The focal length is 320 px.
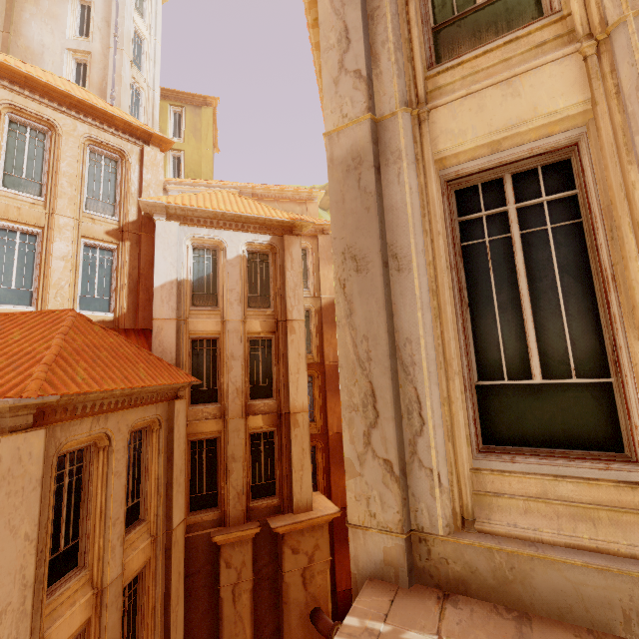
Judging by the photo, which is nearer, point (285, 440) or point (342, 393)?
point (342, 393)

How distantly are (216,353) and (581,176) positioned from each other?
487 inches

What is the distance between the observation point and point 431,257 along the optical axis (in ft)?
9.77

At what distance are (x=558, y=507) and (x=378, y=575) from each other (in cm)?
153

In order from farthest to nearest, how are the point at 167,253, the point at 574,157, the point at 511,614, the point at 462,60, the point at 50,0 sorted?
1. the point at 50,0
2. the point at 167,253
3. the point at 462,60
4. the point at 574,157
5. the point at 511,614

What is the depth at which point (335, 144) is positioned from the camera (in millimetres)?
3357

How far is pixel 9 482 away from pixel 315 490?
14.9 metres

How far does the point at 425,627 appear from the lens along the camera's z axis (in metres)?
2.18

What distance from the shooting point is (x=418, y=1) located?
3.49m

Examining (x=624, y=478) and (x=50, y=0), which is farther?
(x=50, y=0)

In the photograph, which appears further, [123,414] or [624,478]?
[123,414]

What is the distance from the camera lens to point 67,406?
20.9ft

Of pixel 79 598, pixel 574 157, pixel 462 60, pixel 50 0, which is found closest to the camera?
pixel 574 157

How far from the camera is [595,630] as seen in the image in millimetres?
2092

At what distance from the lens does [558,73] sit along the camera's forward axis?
8.84 feet

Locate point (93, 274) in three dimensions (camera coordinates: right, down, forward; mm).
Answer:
(-8477, -1703, 11977)

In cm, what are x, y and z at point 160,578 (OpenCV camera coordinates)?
(-466, 758, 934)

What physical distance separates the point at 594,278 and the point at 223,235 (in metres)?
12.9

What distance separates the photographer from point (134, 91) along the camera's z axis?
769 inches

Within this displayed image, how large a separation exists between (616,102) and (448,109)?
127 cm

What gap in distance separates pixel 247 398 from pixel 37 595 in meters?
7.68

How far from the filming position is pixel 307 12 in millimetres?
6219

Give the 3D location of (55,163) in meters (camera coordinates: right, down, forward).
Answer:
(-9.35, -5.53, 11.31)
